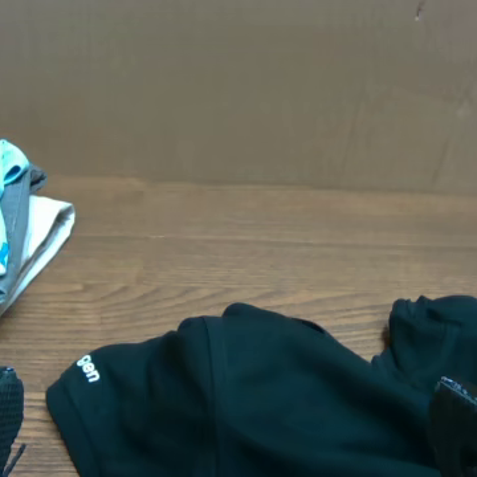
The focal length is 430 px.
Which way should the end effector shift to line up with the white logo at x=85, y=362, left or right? Left
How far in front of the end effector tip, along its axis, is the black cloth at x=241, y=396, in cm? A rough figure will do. 9 centimetres
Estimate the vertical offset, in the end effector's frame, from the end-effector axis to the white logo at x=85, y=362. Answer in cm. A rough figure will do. Down: 12 centimetres
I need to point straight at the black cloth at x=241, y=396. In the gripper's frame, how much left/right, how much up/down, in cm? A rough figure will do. Right: 1 centimetre, down: 9 centimetres
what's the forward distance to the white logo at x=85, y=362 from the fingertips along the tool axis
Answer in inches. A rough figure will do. 6 inches
